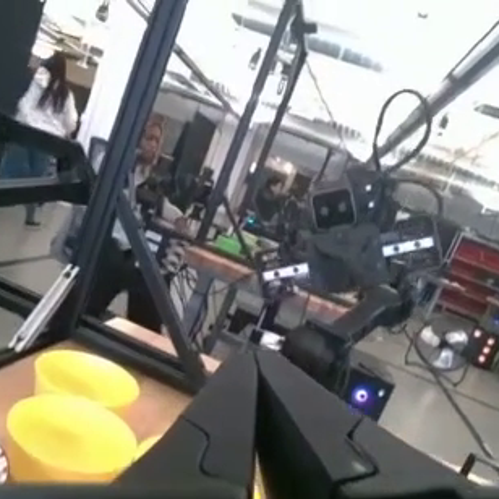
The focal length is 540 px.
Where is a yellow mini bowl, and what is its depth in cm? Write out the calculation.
Location: (75, 444)
Edge pixels: (12, 438), (135, 438)
Size in pixels = 135 - 12 = 123 px
Physical size ≈ 12.5 cm
Depth = focal length × physical size / size in pixels = 540 × 12.5 / 123 = 54.9 cm
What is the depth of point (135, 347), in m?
0.859
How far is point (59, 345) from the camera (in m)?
0.832
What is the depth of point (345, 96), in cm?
409.4
